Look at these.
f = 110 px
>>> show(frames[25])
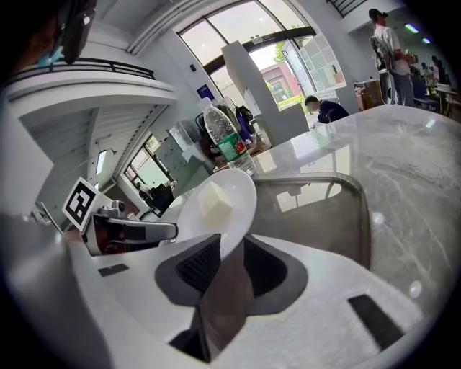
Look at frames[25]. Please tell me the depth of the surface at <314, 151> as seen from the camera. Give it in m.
0.23 m
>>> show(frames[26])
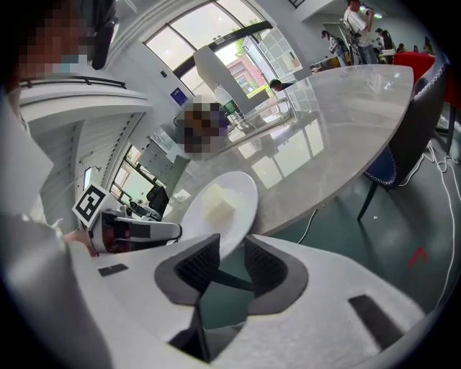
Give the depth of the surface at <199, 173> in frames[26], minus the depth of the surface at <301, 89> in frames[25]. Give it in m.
-2.10 m
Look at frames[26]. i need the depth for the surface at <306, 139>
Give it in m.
0.15 m
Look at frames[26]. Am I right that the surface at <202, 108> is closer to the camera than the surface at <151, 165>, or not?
yes
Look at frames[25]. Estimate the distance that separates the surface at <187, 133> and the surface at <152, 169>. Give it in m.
2.74 m
